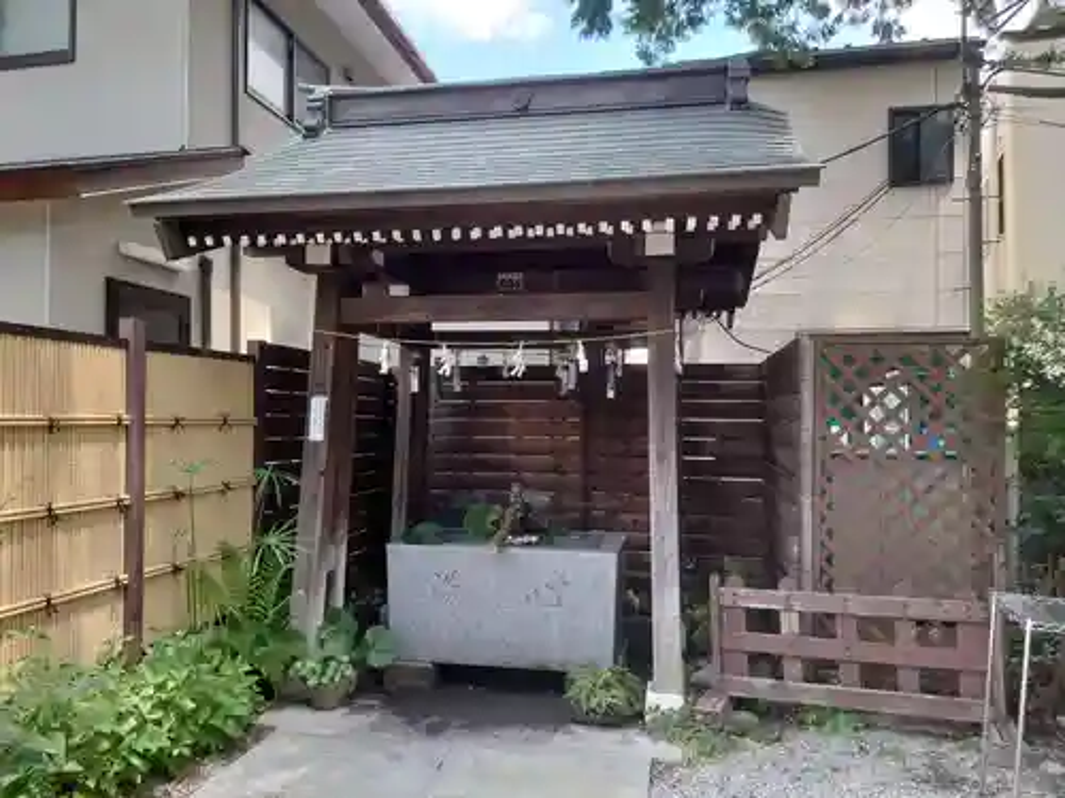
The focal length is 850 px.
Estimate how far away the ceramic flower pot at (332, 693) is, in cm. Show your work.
Opposite edges: (309, 700), (355, 686)
Actual size ~ 28.3 cm
Size in the image = sqrt((355 - 309)**2 + (700 - 686)**2) = 48 px
Depth = focal length * actual size / size in the image = 850 * 28.3 / 48 = 501.1 cm
